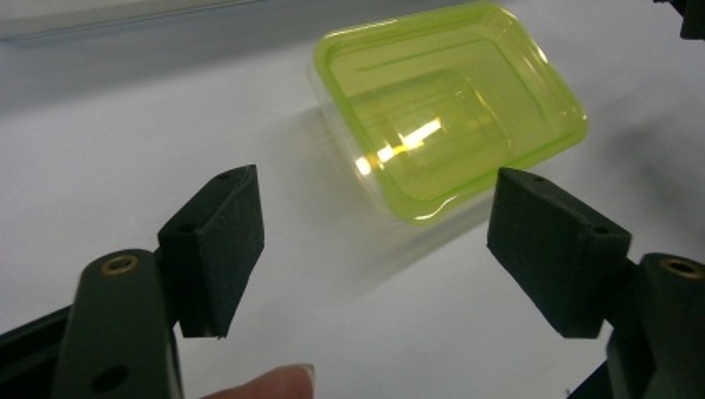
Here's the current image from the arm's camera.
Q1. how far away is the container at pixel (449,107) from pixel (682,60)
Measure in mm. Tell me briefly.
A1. About 318 mm, straight-line.

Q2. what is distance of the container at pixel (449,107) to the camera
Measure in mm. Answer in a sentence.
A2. The depth is 254 mm.

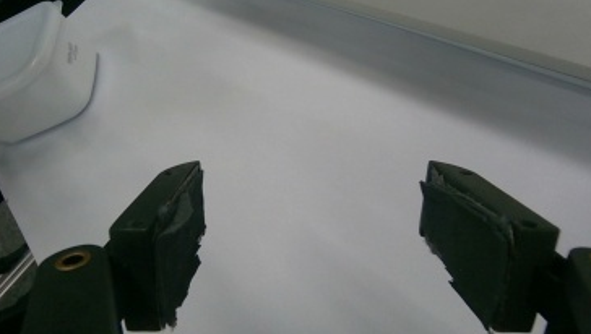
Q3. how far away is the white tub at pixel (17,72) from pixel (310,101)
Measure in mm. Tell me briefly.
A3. About 256 mm, straight-line.

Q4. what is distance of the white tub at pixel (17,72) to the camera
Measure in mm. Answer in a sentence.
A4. The depth is 294 mm.

